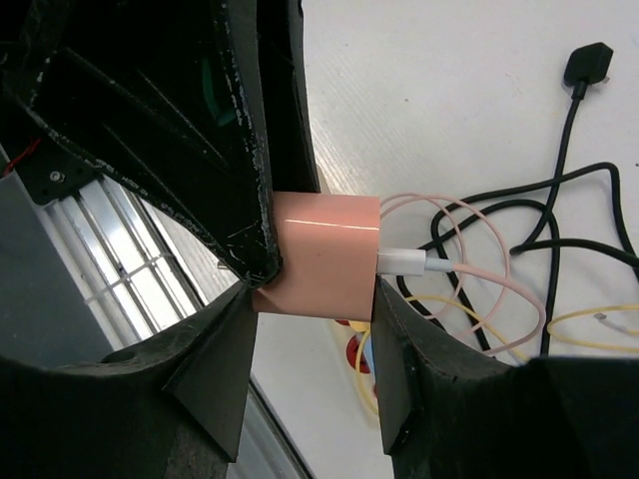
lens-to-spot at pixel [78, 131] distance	10.4 centimeters.
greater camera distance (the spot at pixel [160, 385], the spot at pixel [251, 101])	The spot at pixel [251, 101].
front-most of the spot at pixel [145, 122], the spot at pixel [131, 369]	The spot at pixel [131, 369].
